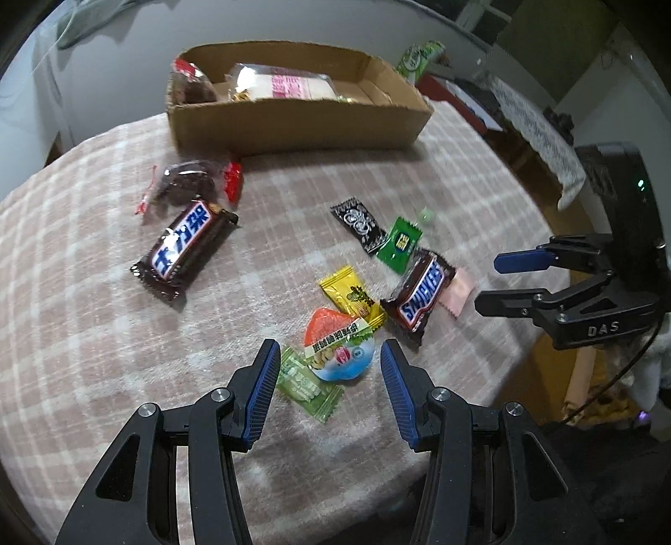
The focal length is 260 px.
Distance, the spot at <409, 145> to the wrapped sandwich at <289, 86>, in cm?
15.1 centimeters

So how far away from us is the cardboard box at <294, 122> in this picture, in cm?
18.0 centimeters

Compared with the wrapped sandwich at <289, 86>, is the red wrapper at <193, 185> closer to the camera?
Yes

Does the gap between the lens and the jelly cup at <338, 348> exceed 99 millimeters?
Yes

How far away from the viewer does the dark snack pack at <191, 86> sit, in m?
0.150 meters

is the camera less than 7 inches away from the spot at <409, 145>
No

